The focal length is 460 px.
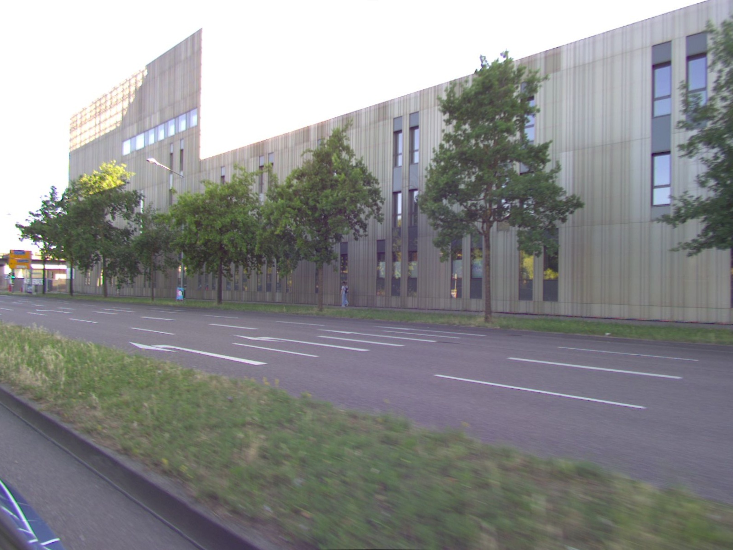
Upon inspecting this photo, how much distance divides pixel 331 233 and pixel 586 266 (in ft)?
43.1

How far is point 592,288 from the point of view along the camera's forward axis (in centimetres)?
2179

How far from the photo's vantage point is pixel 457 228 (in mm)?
18167

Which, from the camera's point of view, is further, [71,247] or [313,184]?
[71,247]

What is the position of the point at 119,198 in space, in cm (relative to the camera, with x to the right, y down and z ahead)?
(-2240, -674, 4191)

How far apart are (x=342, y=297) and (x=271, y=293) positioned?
30.1 feet

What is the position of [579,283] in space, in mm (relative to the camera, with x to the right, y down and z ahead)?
(10470, 400, 22210)

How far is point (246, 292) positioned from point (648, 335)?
3300 cm

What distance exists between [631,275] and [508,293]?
236 inches

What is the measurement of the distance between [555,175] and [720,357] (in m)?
8.42

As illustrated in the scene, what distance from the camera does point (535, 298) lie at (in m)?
23.6

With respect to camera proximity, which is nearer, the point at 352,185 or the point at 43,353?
the point at 43,353

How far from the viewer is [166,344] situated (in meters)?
10.6

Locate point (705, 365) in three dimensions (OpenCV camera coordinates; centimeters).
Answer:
(671, 173, 891)

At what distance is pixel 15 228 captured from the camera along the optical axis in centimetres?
5300

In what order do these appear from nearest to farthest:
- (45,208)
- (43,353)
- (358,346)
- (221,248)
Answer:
(43,353) < (358,346) < (221,248) < (45,208)

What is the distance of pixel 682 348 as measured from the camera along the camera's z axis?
39.7ft

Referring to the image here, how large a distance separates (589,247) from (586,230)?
32.3 inches

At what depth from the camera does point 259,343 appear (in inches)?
441

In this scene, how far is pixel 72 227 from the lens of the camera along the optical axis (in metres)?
41.5

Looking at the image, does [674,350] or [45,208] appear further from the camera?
[45,208]

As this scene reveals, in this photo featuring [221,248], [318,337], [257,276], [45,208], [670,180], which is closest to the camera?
[318,337]

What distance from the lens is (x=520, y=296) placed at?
953 inches
